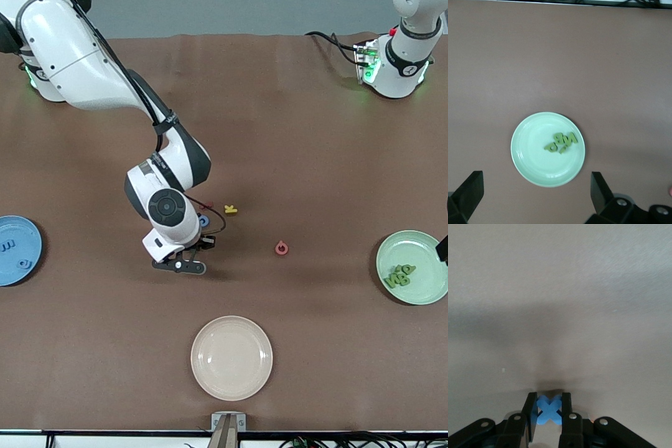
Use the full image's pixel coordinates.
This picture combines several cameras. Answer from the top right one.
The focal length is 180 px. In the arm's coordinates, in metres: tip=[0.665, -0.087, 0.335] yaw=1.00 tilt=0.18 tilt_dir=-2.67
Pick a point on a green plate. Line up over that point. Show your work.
Green plate: pixel (543, 168)
Going straight down, the gripper lands at: (564, 136)
Error right in the picture ≈ -0.061 m
Error up in the picture ≈ -0.090 m
Picture right, in the arm's axes = (cos(yaw), sin(yaw)) = (cos(1.00), sin(1.00)) = (0.540, 0.841)
Picture up, in the arm's axes = (-sin(yaw), cos(yaw)) = (-0.841, 0.540)
Move = error right * picture right + error up * picture up = -0.061 * (0.540, 0.841) + (-0.090) * (-0.841, 0.540) = (0.043, -0.100) m
Goal = tip + move = (0.665, -0.087) + (0.043, -0.100) = (0.708, -0.187) m
Length of the move = sqrt(0.043^2 + (-0.100)^2) = 0.109 m
Lined up before the move (within 0.02 m)? 0.109 >= 0.02, so no
